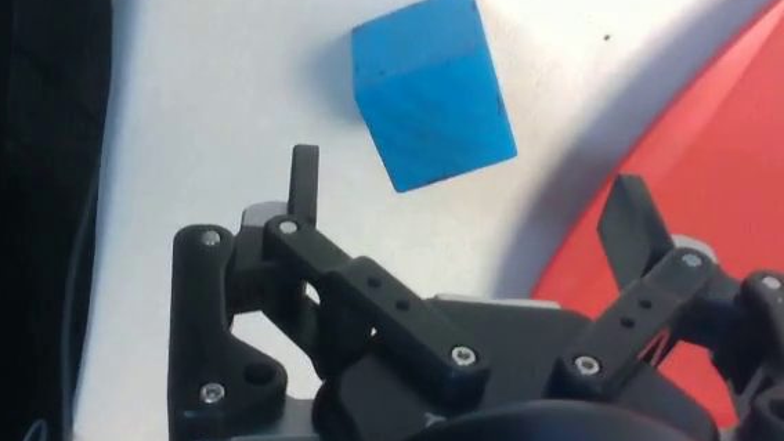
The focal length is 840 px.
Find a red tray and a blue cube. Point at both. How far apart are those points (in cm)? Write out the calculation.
Red tray: at (729, 154), depth: about 37.6 cm
Blue cube: at (432, 89), depth: about 29.9 cm
Difference in the image plane: about 14.0 cm
Depth difference = 37.6 - 29.9 = 7.7 cm
Total distance = sqrt(difference in the image plane^2 + depth difference^2) = sqrt(14.0^2 + 7.7^2) = 16.0 cm
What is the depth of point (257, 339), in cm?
45.9
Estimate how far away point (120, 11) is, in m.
0.344
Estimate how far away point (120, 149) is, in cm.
37.6
